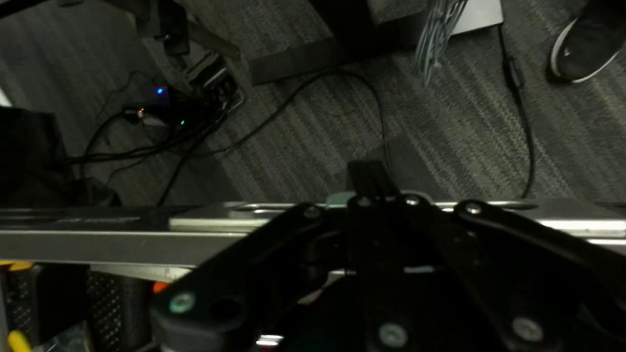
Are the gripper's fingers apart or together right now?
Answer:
The gripper looks closed, with its dark fingers together at the tip.
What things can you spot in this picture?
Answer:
There is a black gripper, a metal rail, dark cables, a cluster of electronics with small lights, a bundle of grey strands, a dark shoe with a pale sole edge, and a carpeted floor.
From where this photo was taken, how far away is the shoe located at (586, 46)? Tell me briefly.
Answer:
The range from the camera to the shoe located at (586, 46) is 95.8 cm.
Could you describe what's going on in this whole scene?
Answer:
The camera looks down past a black gripper and a long metal rail toward a dimly lit, patterned grey carpet. Dark cables trail across the floor near some electronics with small glowing lights, and part of someone's dark shoe shows at the upper right. Some dark items with touches of yellow and orange sit in the lower left.
